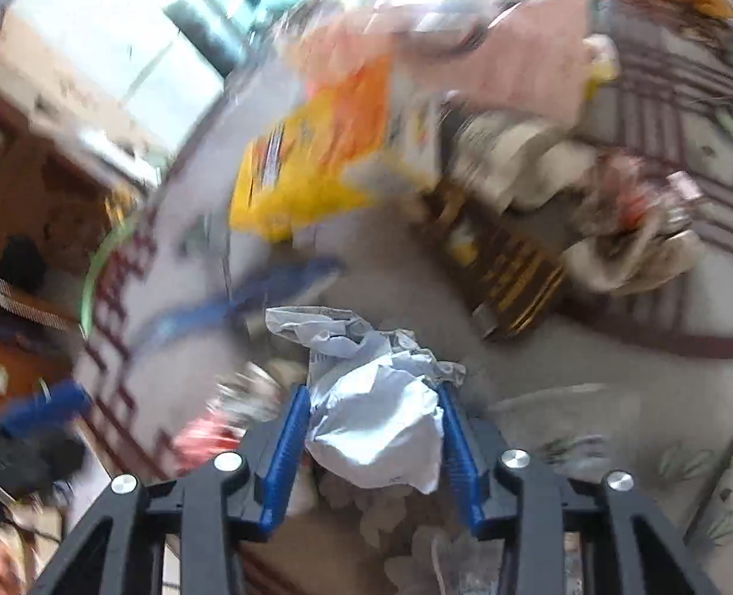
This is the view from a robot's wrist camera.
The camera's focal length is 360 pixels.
proximity winner the white paper wad at pixel (375, 419) vs pixel (493, 61) = The white paper wad at pixel (375, 419)
distance camera to pixel (590, 492) = 6.4 cm
closest between pixel (115, 54) and pixel (291, 537) = Pixel (291, 537)
pixel (482, 168) ↔ the white paper wad at pixel (375, 419) distance = 11.6 cm
distance pixel (281, 302) to pixel (248, 563) = 16.8 cm
camera-to-pixel (482, 168) distance = 15.0 cm
viewer distance to pixel (248, 563) = 16.9 cm
